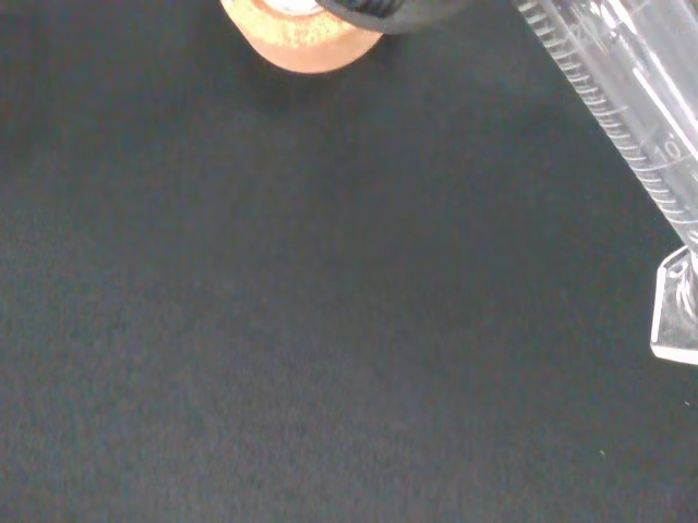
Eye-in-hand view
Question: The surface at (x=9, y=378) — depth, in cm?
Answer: Around 32.7 centimetres.

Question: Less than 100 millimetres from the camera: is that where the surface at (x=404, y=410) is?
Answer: No.

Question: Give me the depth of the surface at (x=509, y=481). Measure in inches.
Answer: Around 11.2 inches.

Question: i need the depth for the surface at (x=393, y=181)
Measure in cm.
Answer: Around 30.5 centimetres.

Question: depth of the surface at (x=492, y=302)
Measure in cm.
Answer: Around 29.3 centimetres.

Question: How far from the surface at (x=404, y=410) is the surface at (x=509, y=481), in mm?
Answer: Around 53 millimetres.

